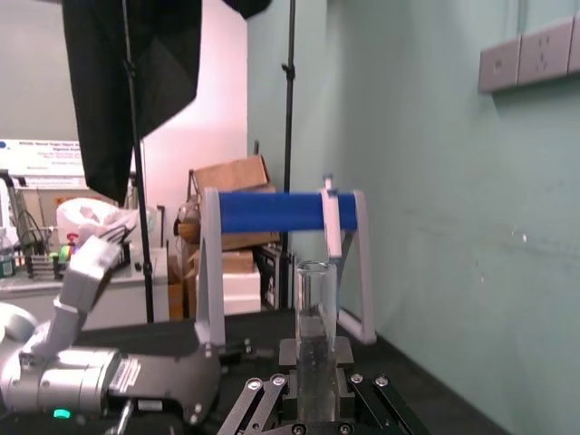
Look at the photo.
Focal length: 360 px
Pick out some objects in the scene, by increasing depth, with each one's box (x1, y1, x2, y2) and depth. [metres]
1. blue and gray rack: [196, 179, 376, 345], 0.661 m
2. clear bottle: [0, 227, 15, 279], 1.088 m
3. black softbox light: [62, 0, 271, 322], 1.110 m
4. white plastic bag: [56, 198, 139, 246], 1.274 m
5. cardboard box: [189, 250, 255, 274], 1.772 m
6. cardboard box: [194, 156, 269, 194], 1.790 m
7. cardboard box: [181, 244, 199, 319], 1.869 m
8. cardboard box: [168, 256, 185, 321], 2.101 m

